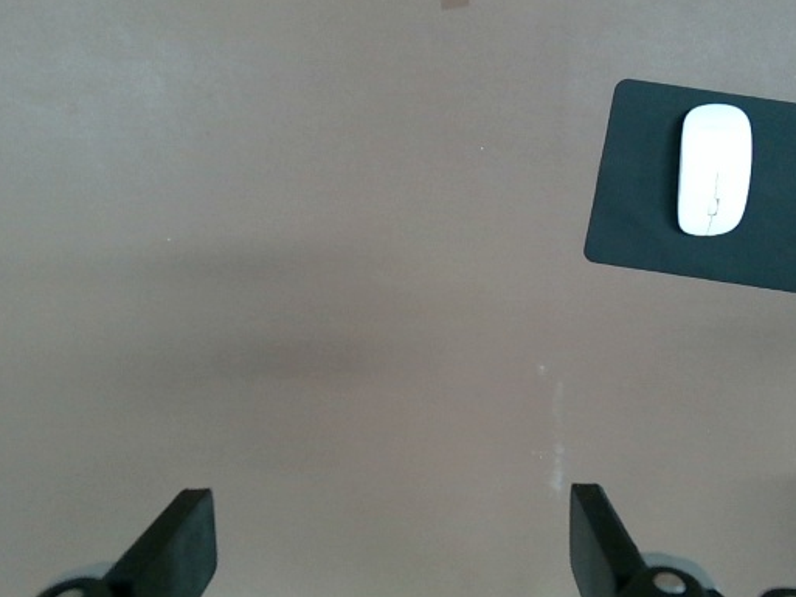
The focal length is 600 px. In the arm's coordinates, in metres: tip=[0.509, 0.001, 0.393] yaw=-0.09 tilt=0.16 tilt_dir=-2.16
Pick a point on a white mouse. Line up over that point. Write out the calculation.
White mouse: at (716, 143)
Where the gripper would land: (456, 238)
Offset right in the image ≈ 0.218 m
Offset up in the image ≈ 0.084 m
Image right, in the arm's axes = (cos(yaw), sin(yaw)) = (cos(-0.09), sin(-0.09)) = (0.996, -0.090)
Image up, in the arm's axes = (-sin(yaw), cos(yaw)) = (0.090, 0.996)
Move = offset right * image right + offset up * image up = 0.218 * (0.996, -0.090) + 0.084 * (0.090, 0.996) = (0.225, 0.064) m
Target = tip + move = (0.509, 0.001) + (0.225, 0.064) = (0.734, 0.065) m
Distance to move = sqrt(0.225^2 + 0.064^2) = 0.234 m
Lined up before moving (within 0.02 m)? 0.234 >= 0.02, so no
